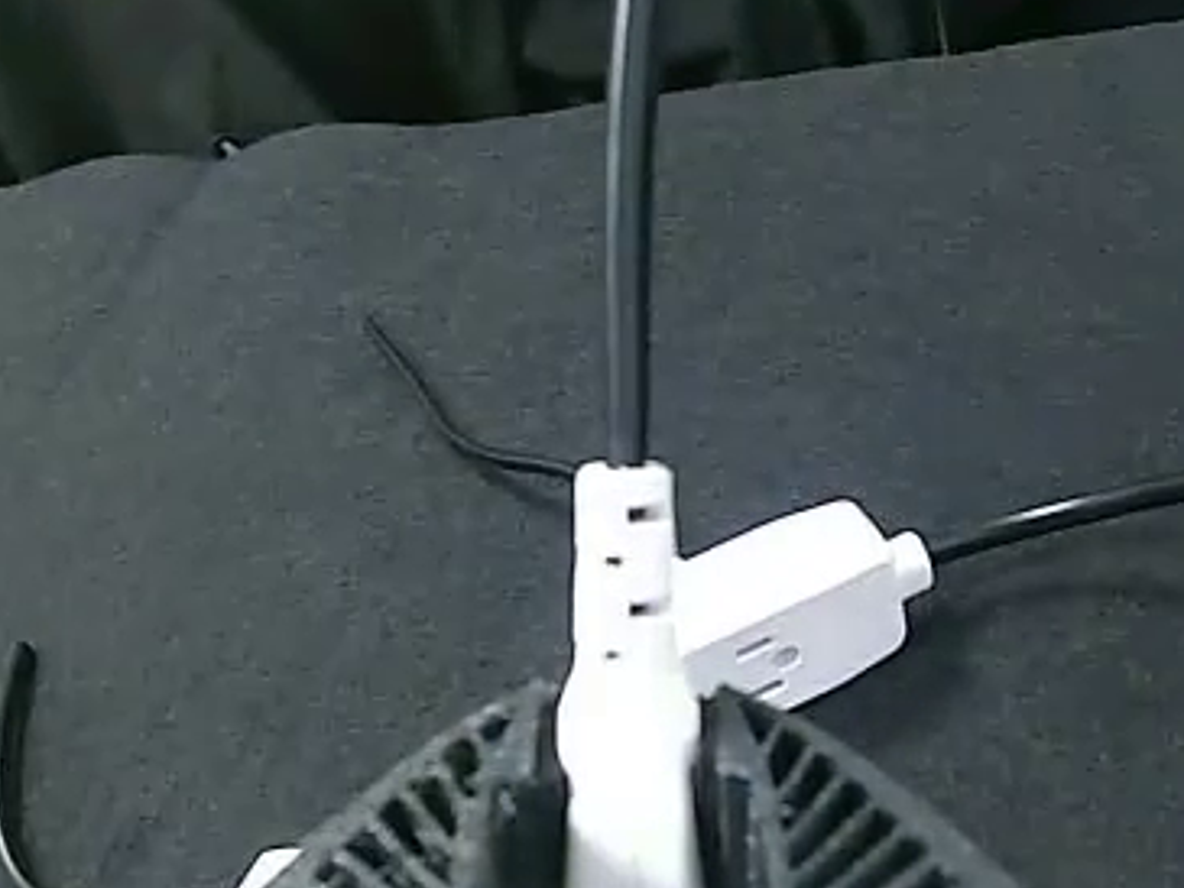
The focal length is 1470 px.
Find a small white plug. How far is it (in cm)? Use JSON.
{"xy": [786, 610], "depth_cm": 24.8}
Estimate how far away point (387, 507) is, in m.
0.33
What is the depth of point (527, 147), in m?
0.43
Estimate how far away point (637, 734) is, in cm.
12.2
